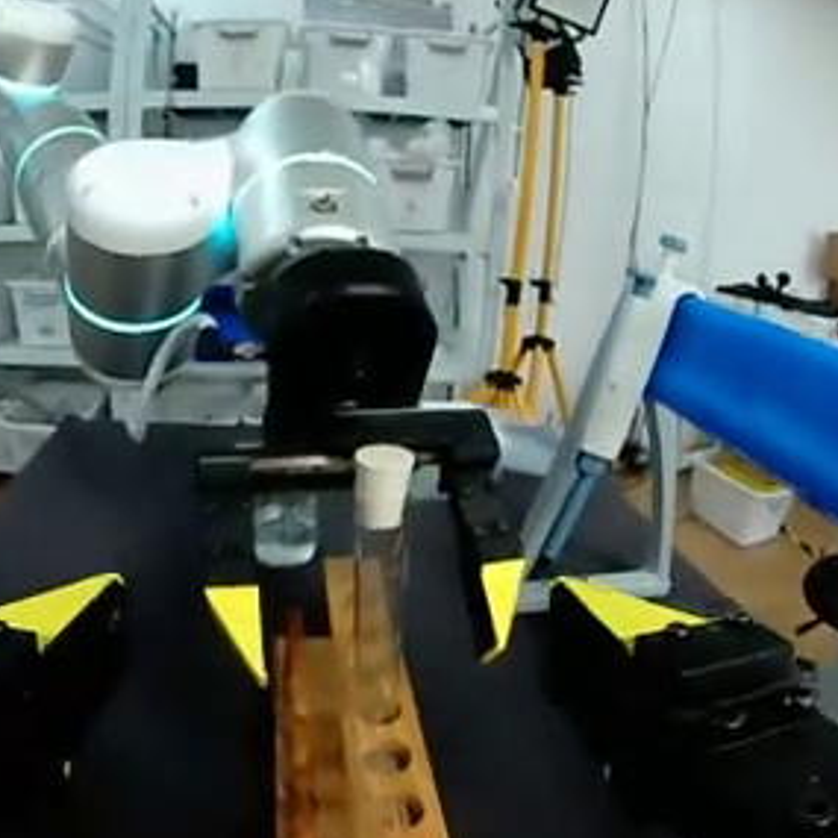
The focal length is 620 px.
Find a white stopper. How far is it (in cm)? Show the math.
Location: (383, 466)
Endpoints: (385, 445), (385, 527)
Apparent span = 527 - 445 = 82 px
True span ≈ 3.0 cm
Distance from the camera = focal length × true span / apparent span = 620 × 3.0 / 82 = 22.7 cm
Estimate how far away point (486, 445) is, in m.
0.268
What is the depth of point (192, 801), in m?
0.274
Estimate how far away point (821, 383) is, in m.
0.219
